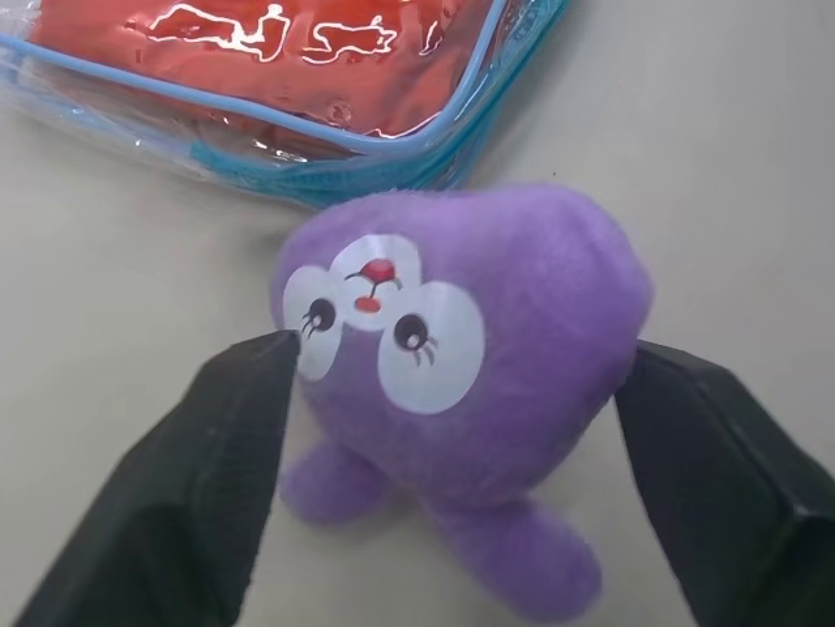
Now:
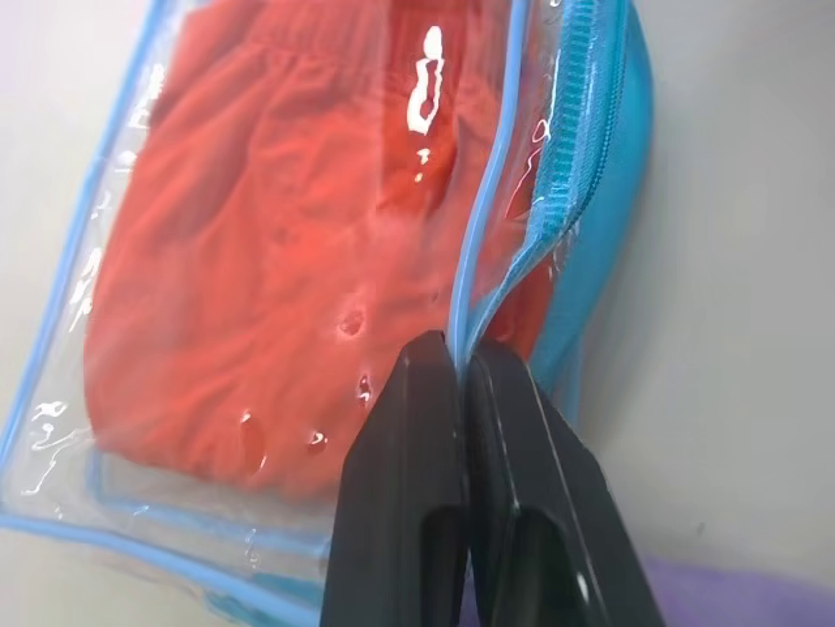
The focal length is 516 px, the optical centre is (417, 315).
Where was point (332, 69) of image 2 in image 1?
out of view
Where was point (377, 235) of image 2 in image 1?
out of view
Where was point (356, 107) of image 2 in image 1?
out of view
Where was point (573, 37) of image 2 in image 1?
out of view
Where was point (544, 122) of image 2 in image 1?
out of view
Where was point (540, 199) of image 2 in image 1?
out of view
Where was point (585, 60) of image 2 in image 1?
out of view
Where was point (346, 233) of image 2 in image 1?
out of view
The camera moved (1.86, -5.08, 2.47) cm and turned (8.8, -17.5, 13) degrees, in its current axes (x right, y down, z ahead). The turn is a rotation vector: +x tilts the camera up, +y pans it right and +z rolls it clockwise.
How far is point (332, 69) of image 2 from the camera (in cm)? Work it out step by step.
Same point in image 1: out of view, so can't triangulate
Depth by eye ≈ 16.2 cm
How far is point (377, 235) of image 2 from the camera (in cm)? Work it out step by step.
Same point in image 1: out of view, so can't triangulate
Depth by eye ≈ 13.7 cm
